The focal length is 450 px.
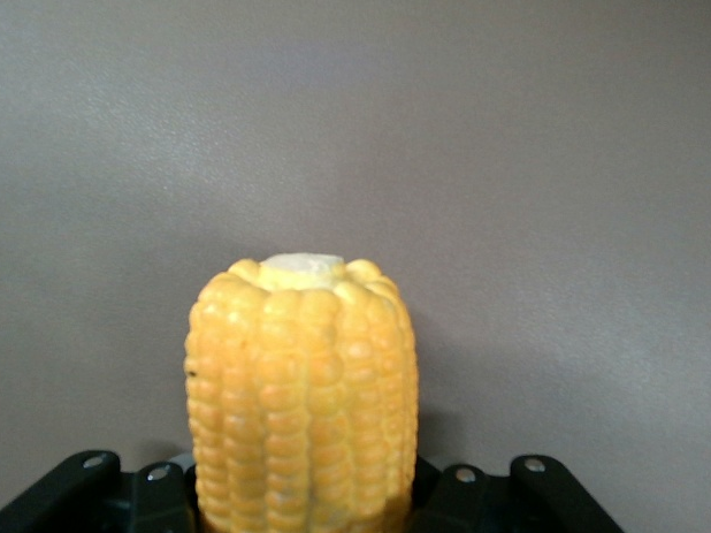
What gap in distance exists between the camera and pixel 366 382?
0.103m

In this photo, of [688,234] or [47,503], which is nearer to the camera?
[47,503]

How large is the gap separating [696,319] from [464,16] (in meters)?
0.129

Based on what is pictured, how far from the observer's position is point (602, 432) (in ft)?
0.482

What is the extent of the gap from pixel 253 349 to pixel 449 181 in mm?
86

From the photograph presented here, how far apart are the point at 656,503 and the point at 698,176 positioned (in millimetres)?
111

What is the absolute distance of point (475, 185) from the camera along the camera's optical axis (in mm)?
147

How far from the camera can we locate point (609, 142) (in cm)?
14.9

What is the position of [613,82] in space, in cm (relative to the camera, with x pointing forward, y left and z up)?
(14.9, -8.8, 6.2)

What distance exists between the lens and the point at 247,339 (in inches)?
3.92

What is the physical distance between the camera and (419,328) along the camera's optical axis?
146mm

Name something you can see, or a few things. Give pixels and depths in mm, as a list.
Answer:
- corn [300,394]: 99 mm

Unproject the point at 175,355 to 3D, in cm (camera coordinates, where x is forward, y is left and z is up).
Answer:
(14.3, 5.8, -2.9)

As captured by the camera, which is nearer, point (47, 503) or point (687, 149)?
point (47, 503)

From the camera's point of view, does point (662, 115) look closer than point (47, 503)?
No

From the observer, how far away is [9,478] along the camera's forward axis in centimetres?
14.1

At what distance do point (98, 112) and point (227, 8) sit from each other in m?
0.054

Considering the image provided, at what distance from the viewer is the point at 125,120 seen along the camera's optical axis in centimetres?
14.4
